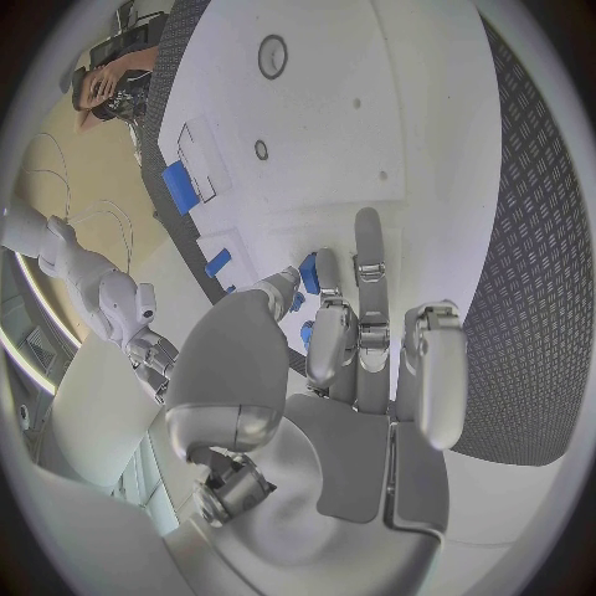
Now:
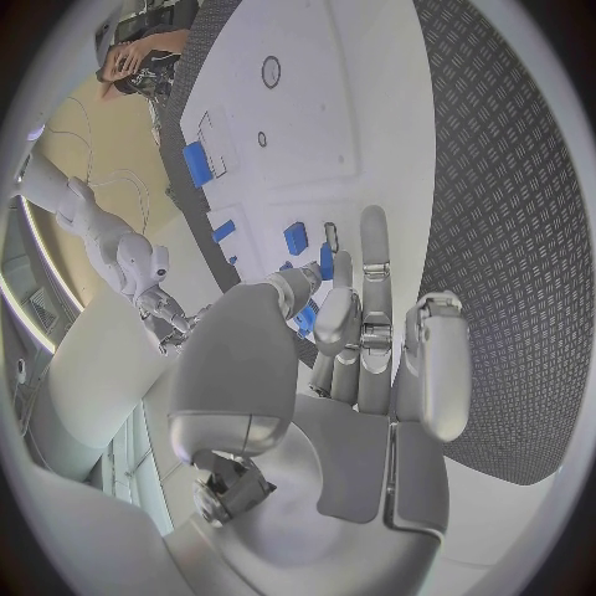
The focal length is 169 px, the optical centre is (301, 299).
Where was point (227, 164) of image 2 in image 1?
[216, 185]
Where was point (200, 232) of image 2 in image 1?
[193, 261]
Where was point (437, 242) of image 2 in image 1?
[485, 272]
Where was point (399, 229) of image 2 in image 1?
[449, 262]
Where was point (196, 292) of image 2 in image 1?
[193, 316]
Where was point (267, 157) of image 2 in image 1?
[269, 172]
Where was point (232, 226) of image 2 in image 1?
[228, 256]
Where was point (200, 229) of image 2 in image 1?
[192, 257]
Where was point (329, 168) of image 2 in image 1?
[364, 187]
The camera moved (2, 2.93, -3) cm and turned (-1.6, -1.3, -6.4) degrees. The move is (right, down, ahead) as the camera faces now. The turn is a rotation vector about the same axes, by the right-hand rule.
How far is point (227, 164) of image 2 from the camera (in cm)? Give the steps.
In image 1: (216, 185)
Lens distortion: too large to triangulate
Depth ≈ 16.5 cm
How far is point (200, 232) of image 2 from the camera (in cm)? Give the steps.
In image 1: (193, 261)
Lens distortion: too large to triangulate
Depth ≈ 48.0 cm
